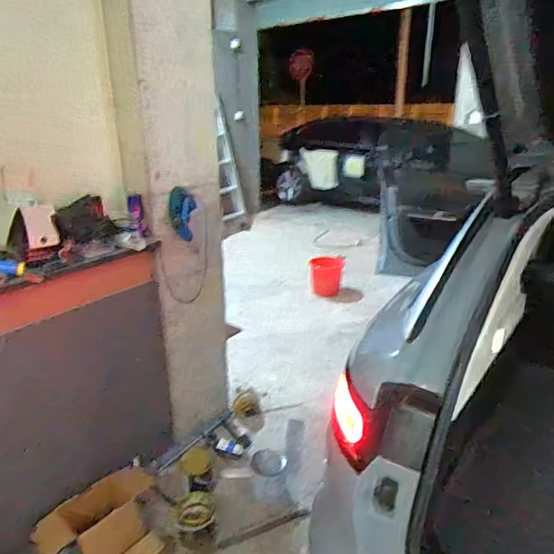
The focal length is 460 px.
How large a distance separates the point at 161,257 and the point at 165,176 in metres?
0.372

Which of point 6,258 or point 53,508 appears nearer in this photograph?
point 6,258

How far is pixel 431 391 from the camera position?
1.037 meters

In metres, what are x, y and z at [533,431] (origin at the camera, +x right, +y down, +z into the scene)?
(0.662, 0.398, 1.245)

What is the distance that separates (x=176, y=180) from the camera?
2.040m

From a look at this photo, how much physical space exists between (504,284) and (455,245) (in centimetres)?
14.8

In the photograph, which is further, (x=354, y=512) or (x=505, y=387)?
(x=505, y=387)

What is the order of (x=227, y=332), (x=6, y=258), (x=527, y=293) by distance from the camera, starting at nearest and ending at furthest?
(x=527, y=293)
(x=6, y=258)
(x=227, y=332)

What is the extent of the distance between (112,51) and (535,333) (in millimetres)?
1836

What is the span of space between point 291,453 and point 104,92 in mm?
2063

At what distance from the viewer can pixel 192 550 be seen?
189.7cm

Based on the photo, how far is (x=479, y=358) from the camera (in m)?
1.087

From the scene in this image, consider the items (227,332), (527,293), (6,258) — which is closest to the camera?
(527,293)

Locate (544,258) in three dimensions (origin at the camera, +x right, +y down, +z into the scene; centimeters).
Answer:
(75.8, -5.6, 135.3)

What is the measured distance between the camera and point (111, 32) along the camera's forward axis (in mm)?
1771

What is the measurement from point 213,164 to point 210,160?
34 millimetres

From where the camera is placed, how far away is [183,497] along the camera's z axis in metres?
2.028

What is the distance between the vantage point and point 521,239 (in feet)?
3.909

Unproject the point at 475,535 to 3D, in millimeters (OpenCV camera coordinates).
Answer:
(502, 655, 1218)

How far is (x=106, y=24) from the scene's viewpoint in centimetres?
175.7

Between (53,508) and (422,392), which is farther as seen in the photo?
(53,508)

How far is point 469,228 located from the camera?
4.018ft

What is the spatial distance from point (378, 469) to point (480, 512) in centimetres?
40.0
